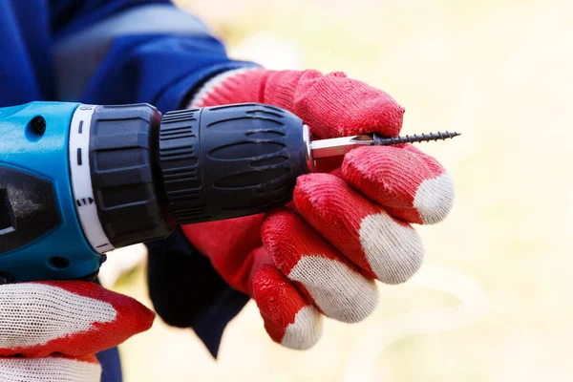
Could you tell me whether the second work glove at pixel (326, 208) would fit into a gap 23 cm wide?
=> yep
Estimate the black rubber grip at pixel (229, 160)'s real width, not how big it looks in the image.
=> 4.2 cm
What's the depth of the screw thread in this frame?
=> 29.7 cm
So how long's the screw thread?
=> 3.2 cm
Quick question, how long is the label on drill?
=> 5.5 cm
